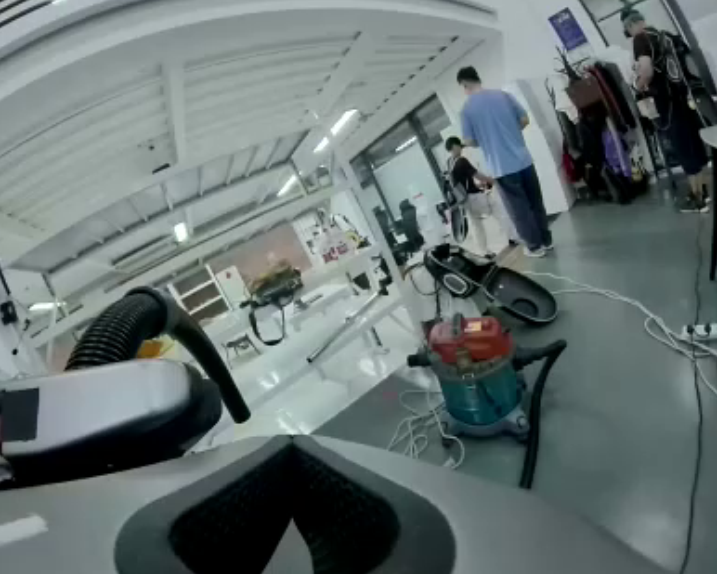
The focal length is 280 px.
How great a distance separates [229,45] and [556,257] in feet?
10.541

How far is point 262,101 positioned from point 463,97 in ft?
10.136

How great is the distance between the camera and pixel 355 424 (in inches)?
56.23

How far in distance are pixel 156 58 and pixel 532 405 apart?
2993mm

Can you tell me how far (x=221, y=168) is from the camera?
5.094ft

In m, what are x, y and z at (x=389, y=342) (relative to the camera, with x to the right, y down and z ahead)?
(0.275, 0.487, 2.493)

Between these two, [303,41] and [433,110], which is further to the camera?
[433,110]

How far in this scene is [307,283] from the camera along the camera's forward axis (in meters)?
1.515

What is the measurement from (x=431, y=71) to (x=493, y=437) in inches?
200.28

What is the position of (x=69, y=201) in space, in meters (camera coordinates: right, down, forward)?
(-3.074, -0.994, 2.011)

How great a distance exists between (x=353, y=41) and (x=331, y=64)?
387mm

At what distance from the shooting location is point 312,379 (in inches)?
93.50

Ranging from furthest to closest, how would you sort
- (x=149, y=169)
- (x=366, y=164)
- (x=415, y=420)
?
(x=366, y=164) → (x=149, y=169) → (x=415, y=420)

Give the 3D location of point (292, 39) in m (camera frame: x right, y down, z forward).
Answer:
(-0.488, -2.293, 2.086)

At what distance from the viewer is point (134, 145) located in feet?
6.820

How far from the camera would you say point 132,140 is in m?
1.980

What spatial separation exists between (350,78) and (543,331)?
3.323 meters

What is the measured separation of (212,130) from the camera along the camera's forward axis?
279.4 cm

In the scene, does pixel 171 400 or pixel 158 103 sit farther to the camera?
pixel 158 103

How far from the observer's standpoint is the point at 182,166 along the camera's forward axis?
119.8 centimetres

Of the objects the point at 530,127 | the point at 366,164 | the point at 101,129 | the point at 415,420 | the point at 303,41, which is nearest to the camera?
the point at 415,420

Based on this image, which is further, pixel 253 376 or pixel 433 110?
pixel 433 110

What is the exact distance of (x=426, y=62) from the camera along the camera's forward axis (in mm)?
3899
